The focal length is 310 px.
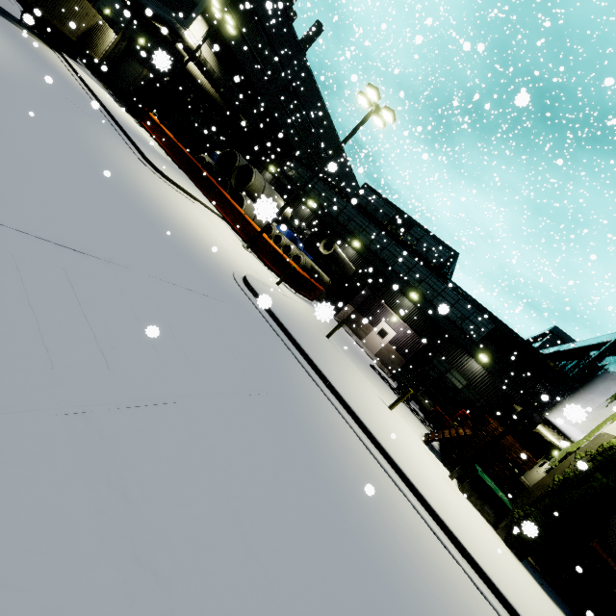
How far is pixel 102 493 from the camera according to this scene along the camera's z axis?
253cm

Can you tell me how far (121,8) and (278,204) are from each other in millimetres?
24034

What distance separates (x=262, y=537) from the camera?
3391 millimetres

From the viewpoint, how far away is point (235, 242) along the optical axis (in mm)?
16156

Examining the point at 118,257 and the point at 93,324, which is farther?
the point at 118,257

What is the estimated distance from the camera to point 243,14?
24406 millimetres

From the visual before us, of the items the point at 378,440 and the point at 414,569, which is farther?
the point at 378,440

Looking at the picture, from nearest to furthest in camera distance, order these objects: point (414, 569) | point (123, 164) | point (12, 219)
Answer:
1. point (12, 219)
2. point (414, 569)
3. point (123, 164)

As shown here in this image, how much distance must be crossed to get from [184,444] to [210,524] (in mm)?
889

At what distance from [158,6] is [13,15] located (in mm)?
11145

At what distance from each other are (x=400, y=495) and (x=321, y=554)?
420cm

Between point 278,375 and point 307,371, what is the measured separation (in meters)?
1.91

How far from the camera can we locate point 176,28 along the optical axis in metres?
21.7

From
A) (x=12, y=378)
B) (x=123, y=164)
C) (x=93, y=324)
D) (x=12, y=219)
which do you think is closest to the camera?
(x=12, y=378)

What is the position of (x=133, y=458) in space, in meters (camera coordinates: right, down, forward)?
(-1.67, 1.44, 2.95)

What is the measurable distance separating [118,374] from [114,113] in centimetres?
2014

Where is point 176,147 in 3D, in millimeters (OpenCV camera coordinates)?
(-9258, -11292, 21703)

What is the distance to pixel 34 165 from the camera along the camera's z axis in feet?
19.7

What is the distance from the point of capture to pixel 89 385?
126 inches

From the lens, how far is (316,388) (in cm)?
853

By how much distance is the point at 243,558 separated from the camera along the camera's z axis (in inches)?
119

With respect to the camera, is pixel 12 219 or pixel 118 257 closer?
pixel 12 219

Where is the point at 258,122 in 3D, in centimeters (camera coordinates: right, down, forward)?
(-507, -1894, 3148)
